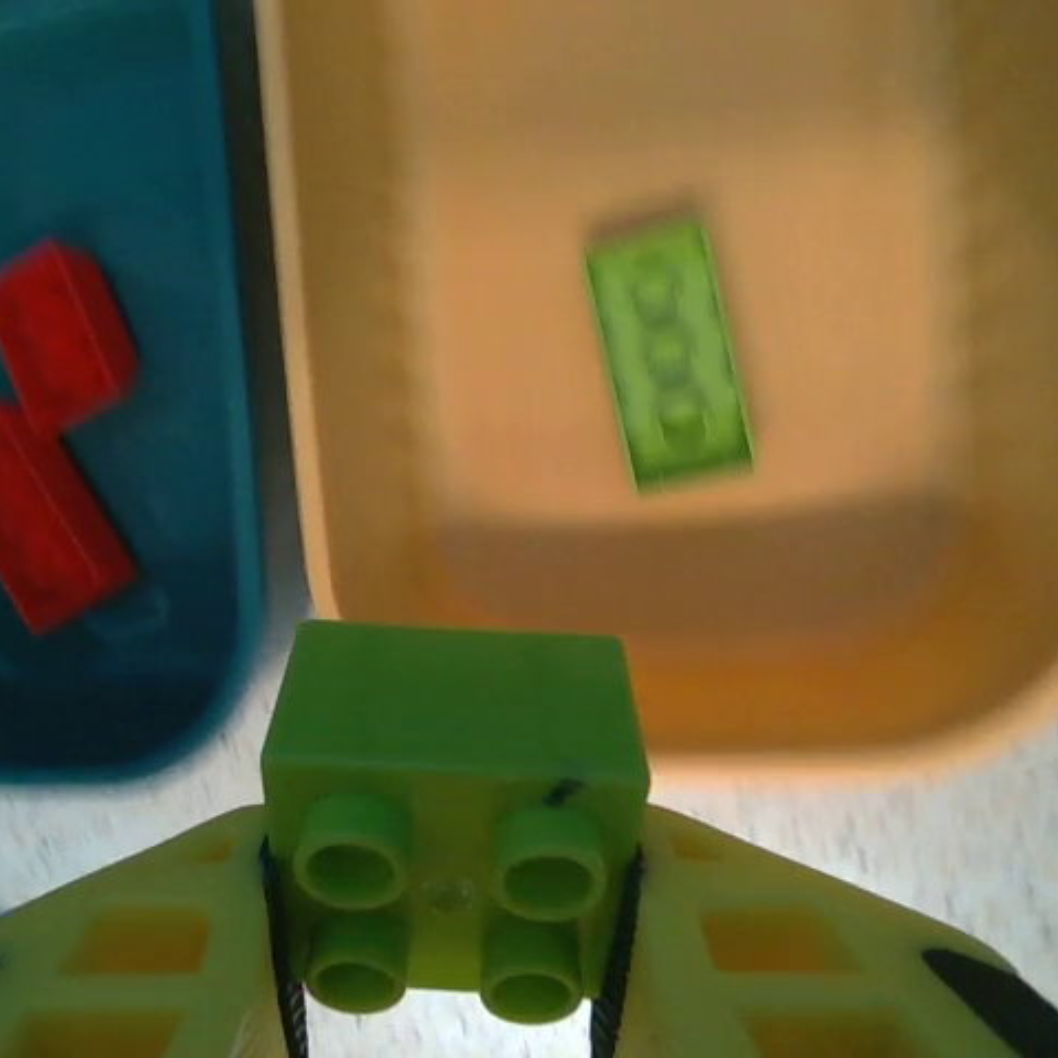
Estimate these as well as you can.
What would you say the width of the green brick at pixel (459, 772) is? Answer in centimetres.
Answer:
3.2 cm
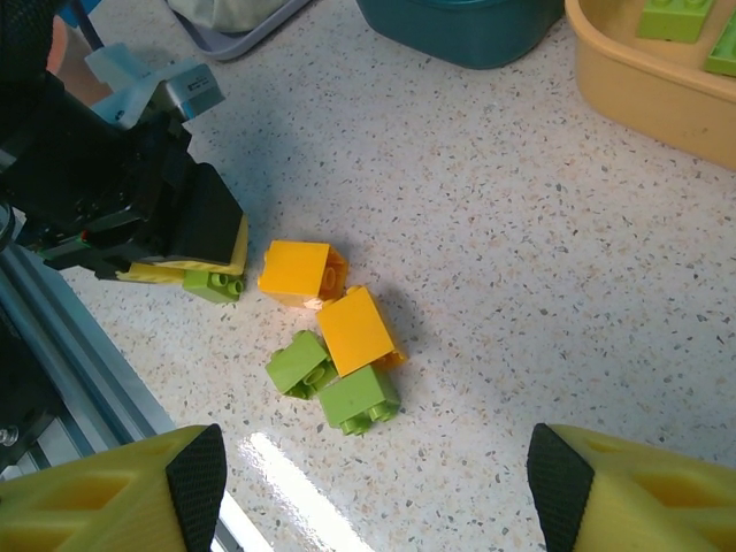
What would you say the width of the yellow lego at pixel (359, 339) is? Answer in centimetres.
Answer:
3.2 cm
